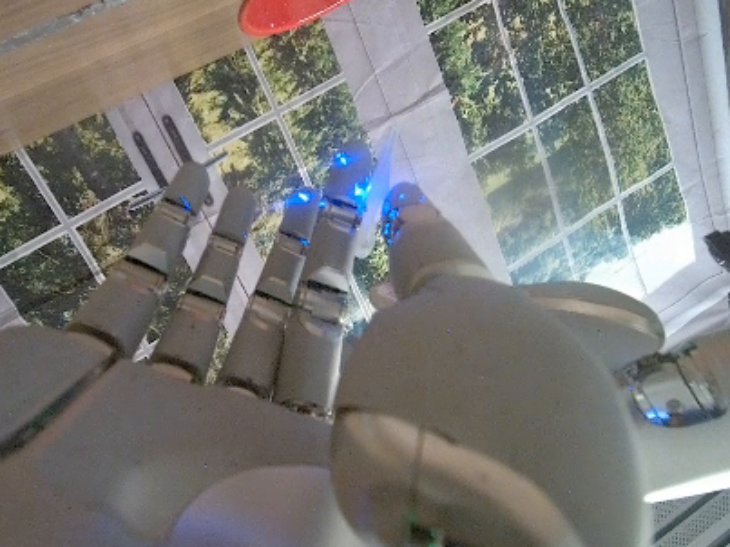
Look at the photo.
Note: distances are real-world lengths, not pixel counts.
measured distance the point at (696, 201) to the point at (685, 201): 29mm.
camera-to-point at (696, 201) distance: 921mm.
the point at (444, 151) depth: 697mm.
